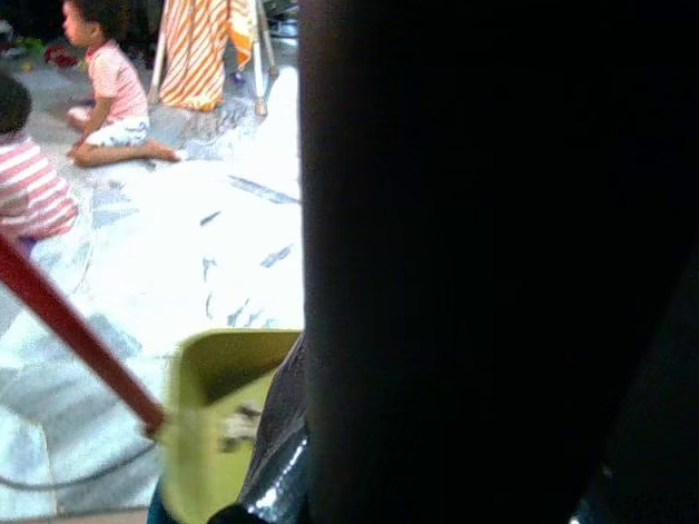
Input: Which one is more in the foreground, the dark broom handle near [473, 263] or the point at [120, 320]?
Output: The closer one is the dark broom handle near [473, 263].
Input: Which one is more in the foreground, the point at [99, 239] or the point at [68, 392]?
Output: The closer one is the point at [68, 392].
Input: How far is the point at [68, 392] from the dark broom handle near [473, 263]?
Output: Just about 110.8 centimeters.
Input: What depth does the camera see the point at [382, 299] at?
Output: Looks like 6.5 centimeters.
